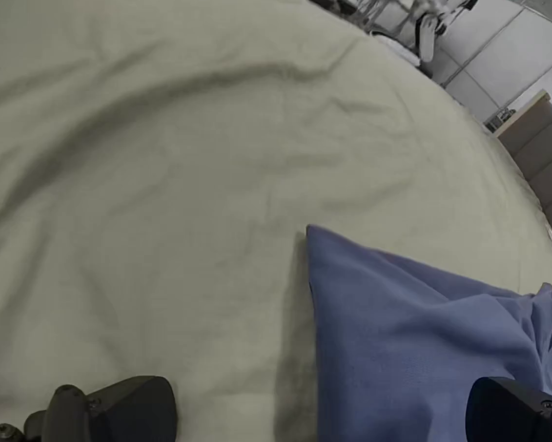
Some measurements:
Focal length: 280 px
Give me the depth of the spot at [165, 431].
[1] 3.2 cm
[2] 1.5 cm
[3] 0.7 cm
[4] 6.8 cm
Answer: 4
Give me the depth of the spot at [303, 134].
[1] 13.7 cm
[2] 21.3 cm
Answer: 2
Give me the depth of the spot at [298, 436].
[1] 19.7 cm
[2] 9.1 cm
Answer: 2
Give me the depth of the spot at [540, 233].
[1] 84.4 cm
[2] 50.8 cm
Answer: 2
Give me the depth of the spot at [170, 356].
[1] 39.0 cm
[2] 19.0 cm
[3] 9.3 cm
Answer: 3
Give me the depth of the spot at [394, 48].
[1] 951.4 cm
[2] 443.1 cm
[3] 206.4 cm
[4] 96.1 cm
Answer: 3
